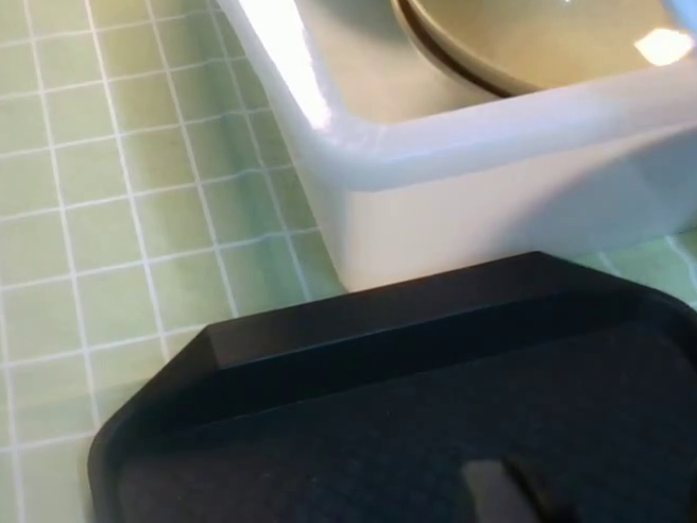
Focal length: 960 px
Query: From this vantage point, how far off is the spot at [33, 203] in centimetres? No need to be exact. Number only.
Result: 55
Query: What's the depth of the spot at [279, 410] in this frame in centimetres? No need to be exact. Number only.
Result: 47
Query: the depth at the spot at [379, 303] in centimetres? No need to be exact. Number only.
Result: 48
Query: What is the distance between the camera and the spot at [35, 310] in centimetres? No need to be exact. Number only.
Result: 51
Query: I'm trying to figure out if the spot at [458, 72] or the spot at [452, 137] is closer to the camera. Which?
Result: spot at [452, 137]
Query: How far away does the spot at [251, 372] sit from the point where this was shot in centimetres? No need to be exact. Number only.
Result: 45
